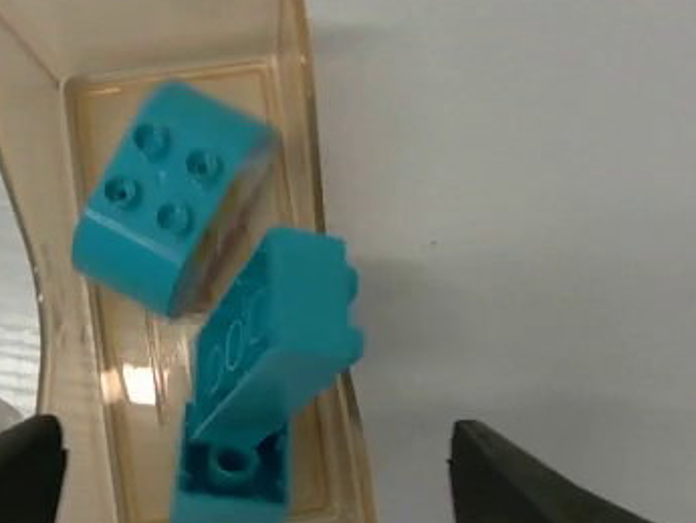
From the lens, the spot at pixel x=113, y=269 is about 7.8 in away.
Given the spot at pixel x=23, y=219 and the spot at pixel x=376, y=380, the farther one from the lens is the spot at pixel x=376, y=380.
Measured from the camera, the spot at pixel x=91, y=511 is 9.4 in away.
